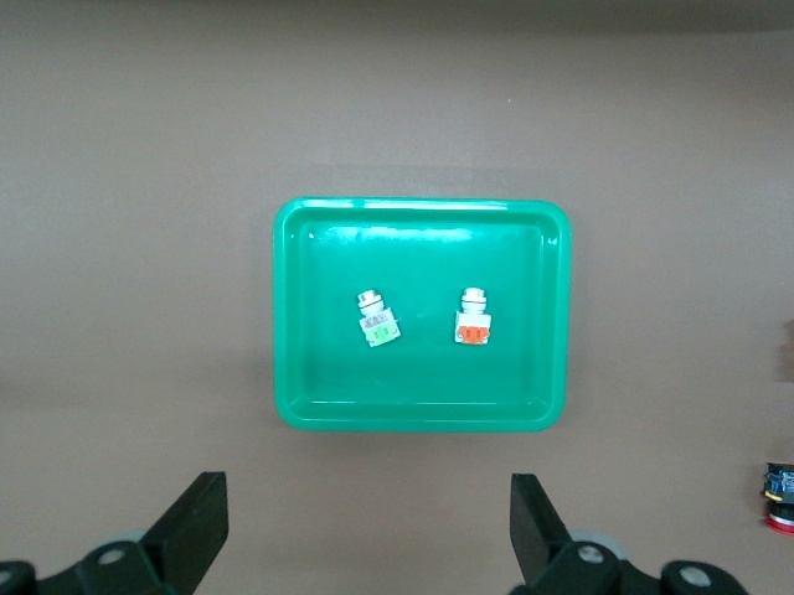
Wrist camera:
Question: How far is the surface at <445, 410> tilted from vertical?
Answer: 26 deg

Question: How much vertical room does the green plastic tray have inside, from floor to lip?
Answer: 1.2 inches

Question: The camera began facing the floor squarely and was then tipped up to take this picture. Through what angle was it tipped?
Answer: 4 deg

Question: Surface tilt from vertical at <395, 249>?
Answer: 90 deg

